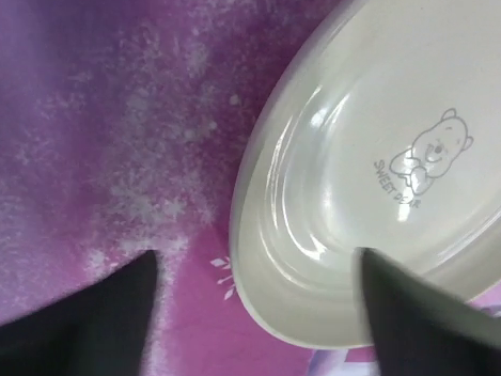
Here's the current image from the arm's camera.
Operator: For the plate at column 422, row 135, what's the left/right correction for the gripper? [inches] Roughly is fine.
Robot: 3 in right, approximately.
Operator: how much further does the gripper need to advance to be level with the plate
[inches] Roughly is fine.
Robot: Roughly 2 in ahead of the tips.
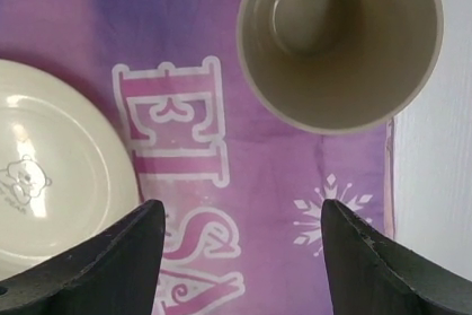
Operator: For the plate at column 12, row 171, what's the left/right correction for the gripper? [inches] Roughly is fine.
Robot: 7 in left, approximately.
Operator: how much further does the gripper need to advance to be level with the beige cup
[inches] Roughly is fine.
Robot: Roughly 7 in ahead of the tips.
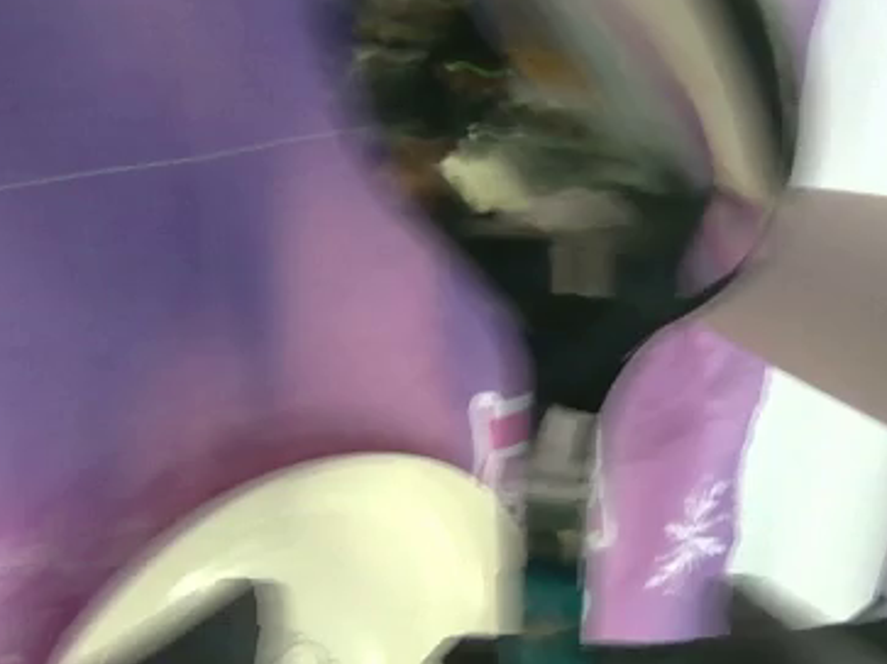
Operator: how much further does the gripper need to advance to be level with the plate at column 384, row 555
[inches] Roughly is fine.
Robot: Roughly 4 in ahead of the tips.
